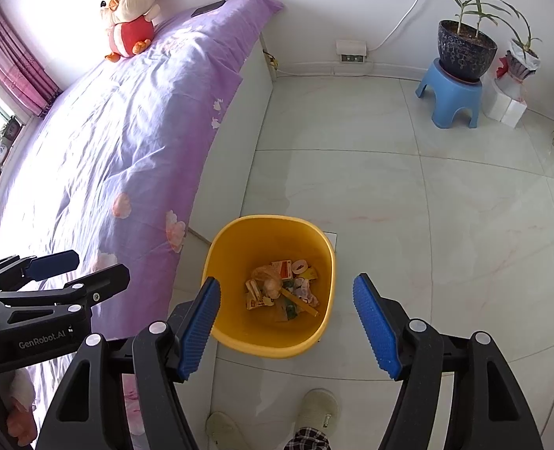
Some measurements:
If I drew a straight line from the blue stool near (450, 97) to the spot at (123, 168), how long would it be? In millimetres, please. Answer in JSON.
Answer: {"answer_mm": 1094}
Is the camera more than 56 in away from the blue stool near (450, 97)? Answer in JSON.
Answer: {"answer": false}
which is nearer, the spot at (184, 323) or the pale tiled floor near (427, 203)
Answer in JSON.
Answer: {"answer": "spot at (184, 323)"}
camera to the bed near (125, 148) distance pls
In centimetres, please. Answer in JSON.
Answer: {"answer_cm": 40.7}
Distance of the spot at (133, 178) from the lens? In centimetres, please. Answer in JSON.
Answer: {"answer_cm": 36.7}
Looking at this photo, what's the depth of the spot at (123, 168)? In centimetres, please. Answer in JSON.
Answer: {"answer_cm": 39.7}
